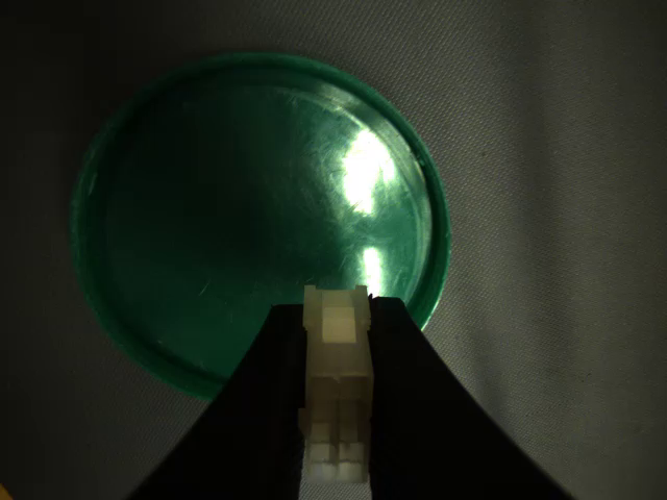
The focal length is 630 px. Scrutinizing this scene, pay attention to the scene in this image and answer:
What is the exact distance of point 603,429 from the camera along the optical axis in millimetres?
186

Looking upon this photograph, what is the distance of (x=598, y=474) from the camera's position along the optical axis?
0.626 ft

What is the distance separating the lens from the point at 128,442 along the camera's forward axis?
17.6 cm

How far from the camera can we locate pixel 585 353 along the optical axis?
0.18 m

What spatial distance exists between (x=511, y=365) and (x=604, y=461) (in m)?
0.05

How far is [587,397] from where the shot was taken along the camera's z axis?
0.18 meters

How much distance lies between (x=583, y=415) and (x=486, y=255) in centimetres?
5.9

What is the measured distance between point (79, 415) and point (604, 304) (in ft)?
0.47

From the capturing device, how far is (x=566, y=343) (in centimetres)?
17.5

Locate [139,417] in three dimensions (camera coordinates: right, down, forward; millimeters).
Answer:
(-53, 46, 173)

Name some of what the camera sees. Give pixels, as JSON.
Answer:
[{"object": "white terminal", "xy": [337, 386]}]

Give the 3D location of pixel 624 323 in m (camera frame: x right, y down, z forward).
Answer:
(0.079, 0.020, 0.174)

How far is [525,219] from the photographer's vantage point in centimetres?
16.3

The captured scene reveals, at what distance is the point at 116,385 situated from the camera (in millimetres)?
170
